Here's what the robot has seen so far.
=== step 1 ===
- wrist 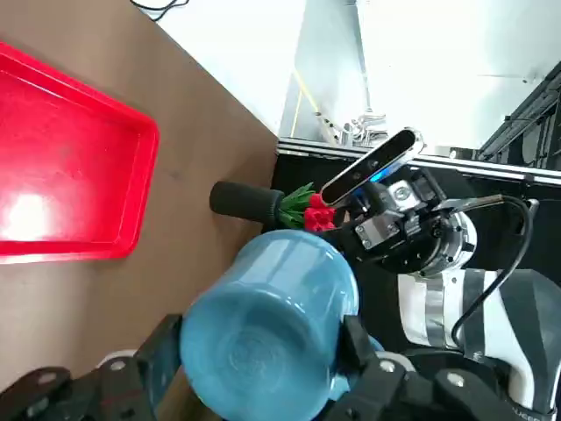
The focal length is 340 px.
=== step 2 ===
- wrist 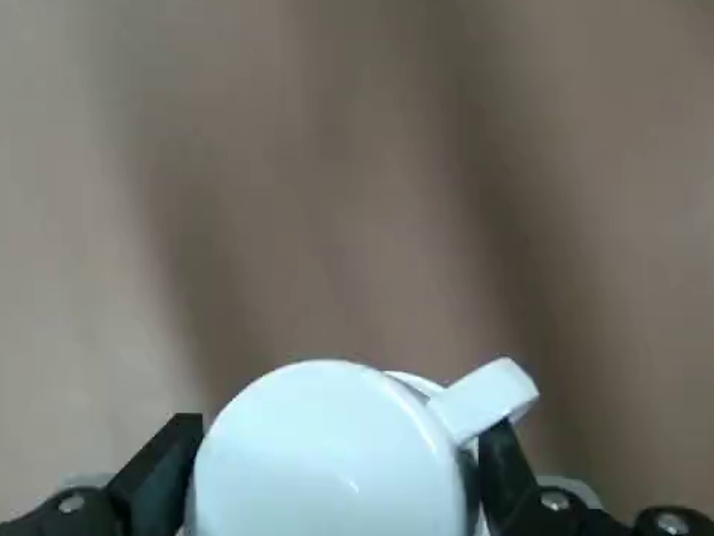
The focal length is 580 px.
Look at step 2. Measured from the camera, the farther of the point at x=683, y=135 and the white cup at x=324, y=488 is the point at x=683, y=135.
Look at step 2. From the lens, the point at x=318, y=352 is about 46.0cm away.
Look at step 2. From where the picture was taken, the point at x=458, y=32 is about 45.9cm away.
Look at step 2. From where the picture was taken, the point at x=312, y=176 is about 44.7cm away.
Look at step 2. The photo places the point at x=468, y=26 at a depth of 46.1cm.
